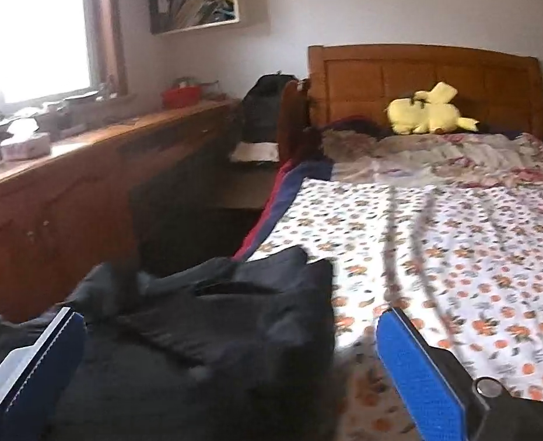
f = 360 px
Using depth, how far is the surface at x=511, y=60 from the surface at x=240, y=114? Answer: 173.8 cm
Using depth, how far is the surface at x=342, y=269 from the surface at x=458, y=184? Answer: 74.9 cm
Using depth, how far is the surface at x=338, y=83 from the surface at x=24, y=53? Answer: 164.4 cm
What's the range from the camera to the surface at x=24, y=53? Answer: 114.2 cm
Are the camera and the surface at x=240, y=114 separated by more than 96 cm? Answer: yep
